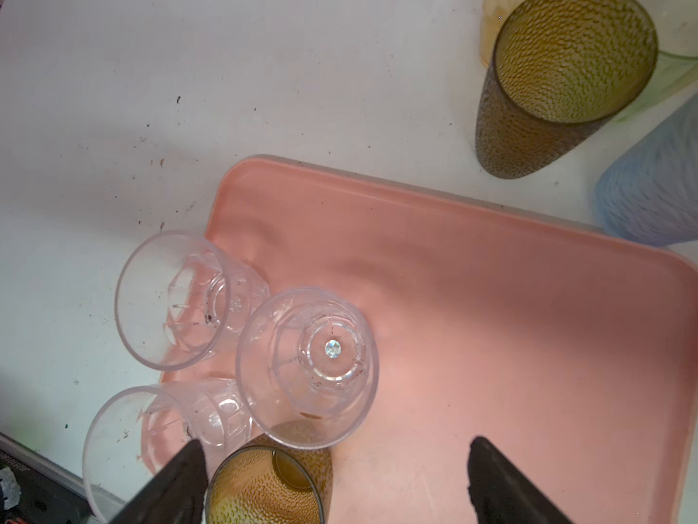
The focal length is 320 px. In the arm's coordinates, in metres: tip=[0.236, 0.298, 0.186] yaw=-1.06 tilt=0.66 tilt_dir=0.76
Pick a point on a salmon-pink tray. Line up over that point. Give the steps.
Salmon-pink tray: at (543, 329)
Where the gripper would land: (376, 378)
Offset right in the image ≈ 0.126 m
Offset up in the image ≈ 0.037 m
Image right, in the arm's axes = (cos(yaw), sin(yaw)) = (cos(-1.06), sin(-1.06)) = (0.489, -0.872)
Image up, in the arm's axes = (-sin(yaw), cos(yaw)) = (0.872, 0.489)
Move = offset right × image right + offset up × image up = 0.126 × (0.489, -0.872) + 0.037 × (0.872, 0.489) = (0.094, -0.092) m
Target = tip + move = (0.236, 0.298) + (0.094, -0.092) = (0.330, 0.206) m
Length of the move = √(0.094² + (-0.092)²) = 0.132 m
Lined up before moving (within 0.02 m)? 0.132 ≥ 0.02, so no
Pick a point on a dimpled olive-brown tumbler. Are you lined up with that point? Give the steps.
Dimpled olive-brown tumbler: at (575, 47)
Where the gripper would land: (376, 378)
Offset right in the image ≈ 0.126 m
Offset up in the image ≈ 0.190 m
Image right, in the arm's axes = (cos(yaw), sin(yaw)) = (cos(-1.06), sin(-1.06)) = (0.489, -0.872)
Image up, in the arm's axes = (-sin(yaw), cos(yaw)) = (0.872, 0.489)
Move = offset right × image right + offset up × image up = 0.126 × (0.489, -0.872) + 0.190 × (0.872, 0.489) = (0.227, -0.017) m
Target = tip + move = (0.236, 0.298) + (0.227, -0.017) = (0.463, 0.281) m
Length of the move = √(0.227² + (-0.017)²) = 0.228 m
Lined up (within 0.02 m)? 0.228 ≥ 0.02, so no
